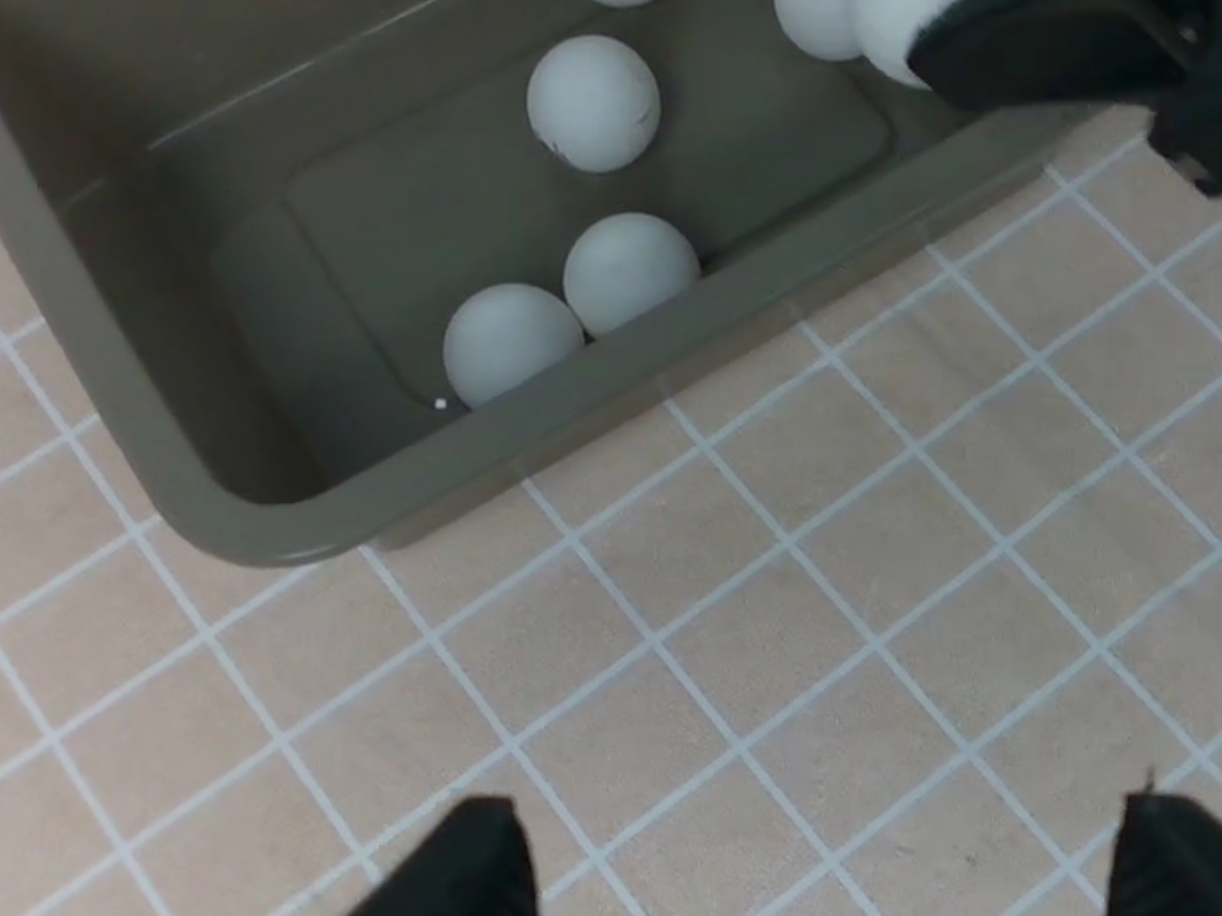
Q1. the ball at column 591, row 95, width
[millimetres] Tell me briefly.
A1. It's about 39 millimetres across.

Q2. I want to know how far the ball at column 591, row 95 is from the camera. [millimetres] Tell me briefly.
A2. The ball at column 591, row 95 sits about 472 millimetres away.

